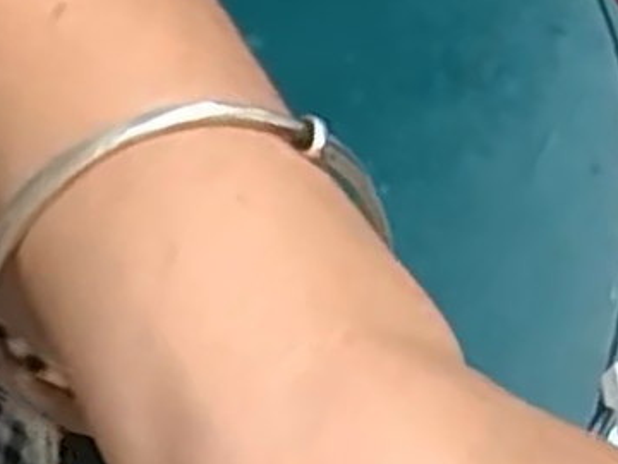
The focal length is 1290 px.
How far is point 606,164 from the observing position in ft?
0.967

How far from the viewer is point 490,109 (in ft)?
1.017

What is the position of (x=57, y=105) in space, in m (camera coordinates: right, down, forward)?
(-0.038, -0.020, 0.203)

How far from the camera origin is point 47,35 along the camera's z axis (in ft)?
0.698

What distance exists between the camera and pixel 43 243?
19.4cm

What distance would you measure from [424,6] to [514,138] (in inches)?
1.95

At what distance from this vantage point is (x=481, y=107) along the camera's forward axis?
31.1 cm

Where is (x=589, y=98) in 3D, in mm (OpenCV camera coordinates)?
(68, -32, 307)

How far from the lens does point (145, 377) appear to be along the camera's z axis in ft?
0.548

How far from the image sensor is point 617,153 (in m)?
0.296

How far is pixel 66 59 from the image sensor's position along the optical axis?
210mm

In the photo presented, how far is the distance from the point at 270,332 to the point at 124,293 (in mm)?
22

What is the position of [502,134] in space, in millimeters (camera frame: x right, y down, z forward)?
(46, -23, 306)

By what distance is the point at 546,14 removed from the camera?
1.073ft

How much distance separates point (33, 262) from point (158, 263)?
2.9cm
